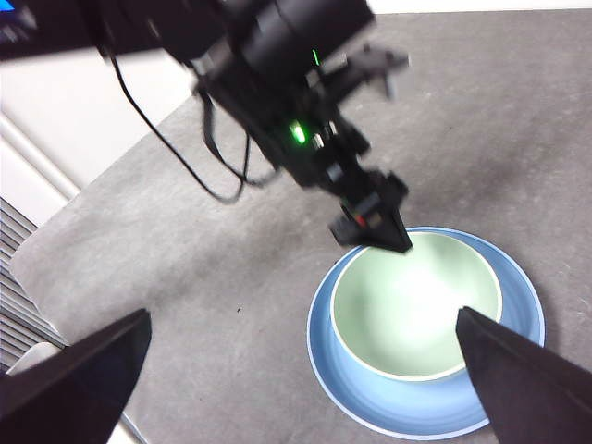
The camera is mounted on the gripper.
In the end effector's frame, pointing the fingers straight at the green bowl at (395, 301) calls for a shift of 8.8 cm right and 14.4 cm down.
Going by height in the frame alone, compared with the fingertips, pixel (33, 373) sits lower.
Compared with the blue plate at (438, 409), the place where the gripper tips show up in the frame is higher.
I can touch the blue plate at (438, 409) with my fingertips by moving 10.6 cm right, 18.7 cm down and 15.1 cm forward.
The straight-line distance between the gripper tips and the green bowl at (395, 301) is 29.3 cm.
